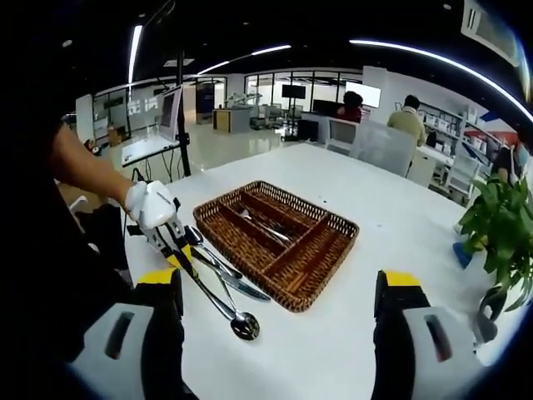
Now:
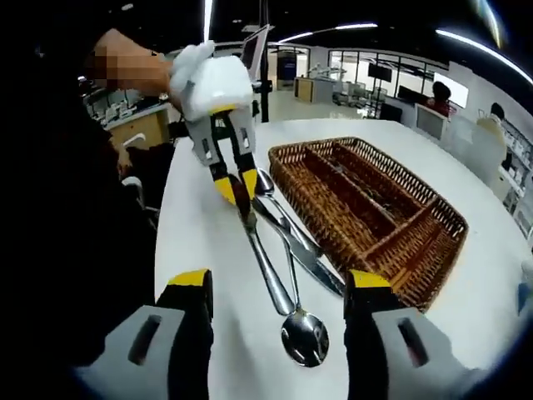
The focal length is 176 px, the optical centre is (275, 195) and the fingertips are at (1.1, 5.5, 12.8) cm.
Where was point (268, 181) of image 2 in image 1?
[198, 234]
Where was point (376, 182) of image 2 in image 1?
[276, 216]
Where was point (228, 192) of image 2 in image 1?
[175, 262]
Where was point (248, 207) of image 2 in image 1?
[190, 267]
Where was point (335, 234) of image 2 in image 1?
[244, 263]
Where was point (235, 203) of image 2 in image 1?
[182, 267]
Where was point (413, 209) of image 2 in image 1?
[304, 230]
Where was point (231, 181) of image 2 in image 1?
[175, 255]
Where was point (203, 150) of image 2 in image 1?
[153, 240]
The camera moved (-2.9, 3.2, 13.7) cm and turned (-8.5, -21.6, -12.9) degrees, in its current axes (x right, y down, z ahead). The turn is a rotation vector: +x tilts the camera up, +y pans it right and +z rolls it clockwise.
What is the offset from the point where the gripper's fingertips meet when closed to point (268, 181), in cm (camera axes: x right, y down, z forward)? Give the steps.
Same point in image 1: (198, 234)
Lens distortion: too large to triangulate
Depth ≈ 31.2 cm
Right of the camera = (x - centre x) · depth / focal length = (268 - 275) · 31.2 / 176 = -1.2 cm
Down from the camera = (y - centre y) · depth / focal length = (181 - 195) · 31.2 / 176 = -2.5 cm
From the fingertips = (right, down, depth) - fingertips = (-1.2, -2.5, 31.2) - (1.1, 5.5, 12.8) = (-2.3, -8.0, 18.4) cm
Would closing now pinch that exact spot? no
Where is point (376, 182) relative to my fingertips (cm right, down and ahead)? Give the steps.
Same point in image 1: (276, 216)
Lens distortion: too large to triangulate
Depth ≈ 29.8 cm
Right of the camera ≈ 19.6 cm
Down from the camera ≈ -2.4 cm
From the fingertips = (right, down, depth) - fingertips = (19.6, -2.4, 29.8) - (1.1, 5.5, 12.8) = (18.5, -7.9, 17.0) cm
Would closing now pinch that exact spot? no
